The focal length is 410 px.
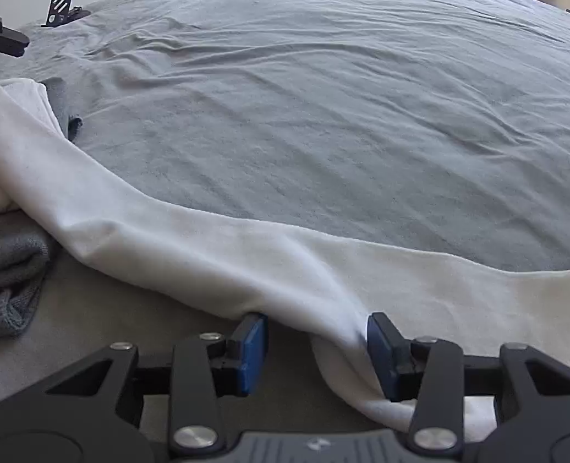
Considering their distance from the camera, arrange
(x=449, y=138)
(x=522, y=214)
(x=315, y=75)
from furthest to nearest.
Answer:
(x=315, y=75), (x=449, y=138), (x=522, y=214)

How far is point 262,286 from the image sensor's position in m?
0.143

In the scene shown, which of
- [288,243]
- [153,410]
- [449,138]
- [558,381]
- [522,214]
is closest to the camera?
[558,381]

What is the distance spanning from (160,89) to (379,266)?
0.994ft

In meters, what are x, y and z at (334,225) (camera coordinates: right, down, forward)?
(0.028, -0.003, 0.230)

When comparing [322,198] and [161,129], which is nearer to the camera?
[322,198]

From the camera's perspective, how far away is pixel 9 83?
0.282m

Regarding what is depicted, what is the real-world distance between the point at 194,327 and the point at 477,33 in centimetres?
61.4

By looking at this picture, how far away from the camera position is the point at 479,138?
302mm

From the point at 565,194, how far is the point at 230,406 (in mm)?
263

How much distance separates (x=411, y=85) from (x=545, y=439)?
0.383m

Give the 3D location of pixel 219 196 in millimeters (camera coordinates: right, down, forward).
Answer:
(-40, -21, 247)

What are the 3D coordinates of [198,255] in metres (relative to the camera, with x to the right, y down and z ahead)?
(-0.033, 0.009, 0.155)

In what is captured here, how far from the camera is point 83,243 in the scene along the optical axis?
167 millimetres

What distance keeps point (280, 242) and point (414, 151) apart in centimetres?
16.5

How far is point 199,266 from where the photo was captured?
150 mm

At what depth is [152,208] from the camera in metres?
0.179

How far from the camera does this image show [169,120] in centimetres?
32.5

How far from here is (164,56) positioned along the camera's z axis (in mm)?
441

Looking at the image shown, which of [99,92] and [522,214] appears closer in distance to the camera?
[522,214]

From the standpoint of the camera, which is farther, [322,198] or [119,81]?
[119,81]

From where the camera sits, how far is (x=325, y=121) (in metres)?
0.313

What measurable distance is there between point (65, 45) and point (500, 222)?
62.1cm
